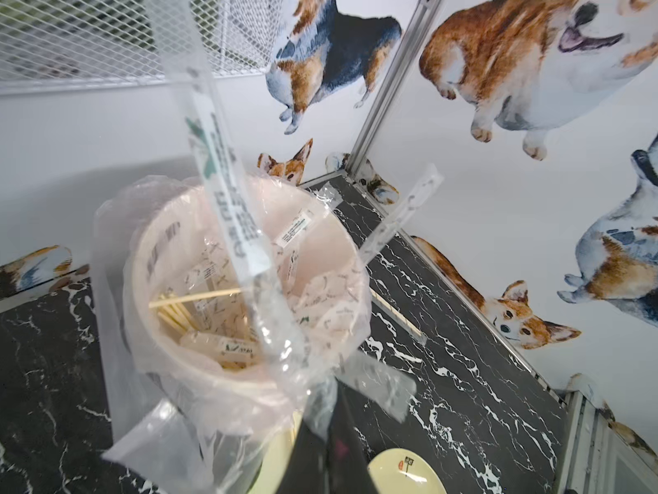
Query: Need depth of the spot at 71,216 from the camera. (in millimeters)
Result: 375 millimeters
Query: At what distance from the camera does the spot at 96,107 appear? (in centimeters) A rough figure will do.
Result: 31 centimeters
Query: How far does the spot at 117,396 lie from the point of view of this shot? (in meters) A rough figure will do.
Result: 0.22 meters
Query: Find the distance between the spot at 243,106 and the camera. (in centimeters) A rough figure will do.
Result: 43 centimeters
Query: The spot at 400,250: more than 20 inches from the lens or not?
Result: yes
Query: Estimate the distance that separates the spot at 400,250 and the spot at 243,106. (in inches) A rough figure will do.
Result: 17 inches
